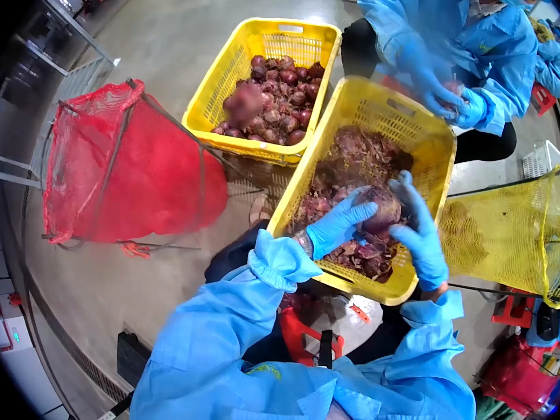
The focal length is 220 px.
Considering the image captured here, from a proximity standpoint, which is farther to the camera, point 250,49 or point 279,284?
point 250,49

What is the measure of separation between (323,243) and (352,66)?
0.562 metres

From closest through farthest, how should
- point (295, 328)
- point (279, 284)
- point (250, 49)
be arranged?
point (279, 284), point (295, 328), point (250, 49)

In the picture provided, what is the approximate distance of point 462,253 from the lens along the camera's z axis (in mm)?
428

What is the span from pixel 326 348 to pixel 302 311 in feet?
0.955

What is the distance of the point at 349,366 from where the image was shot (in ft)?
1.198

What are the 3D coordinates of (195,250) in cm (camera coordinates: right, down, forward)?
(-36.3, 17.4, 85.6)

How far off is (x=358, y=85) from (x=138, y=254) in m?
0.787

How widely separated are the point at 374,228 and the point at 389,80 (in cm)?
80.6

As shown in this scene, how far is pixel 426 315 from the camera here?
0.817 feet

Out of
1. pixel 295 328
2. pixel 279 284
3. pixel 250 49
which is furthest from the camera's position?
pixel 250 49

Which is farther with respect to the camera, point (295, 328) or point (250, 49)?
point (250, 49)

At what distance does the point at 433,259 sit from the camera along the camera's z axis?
0.259 m

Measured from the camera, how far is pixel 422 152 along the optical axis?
0.684 meters

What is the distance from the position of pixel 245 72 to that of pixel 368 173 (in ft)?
2.285

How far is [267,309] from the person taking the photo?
326 mm

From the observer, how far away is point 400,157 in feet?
2.511

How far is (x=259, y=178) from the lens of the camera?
2.844 ft

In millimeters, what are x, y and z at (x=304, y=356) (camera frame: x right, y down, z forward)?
(63, 427, 517)

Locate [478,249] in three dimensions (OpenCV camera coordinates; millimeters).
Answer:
(501, 106, 364)

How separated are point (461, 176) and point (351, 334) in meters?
0.891

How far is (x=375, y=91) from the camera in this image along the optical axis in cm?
54.5
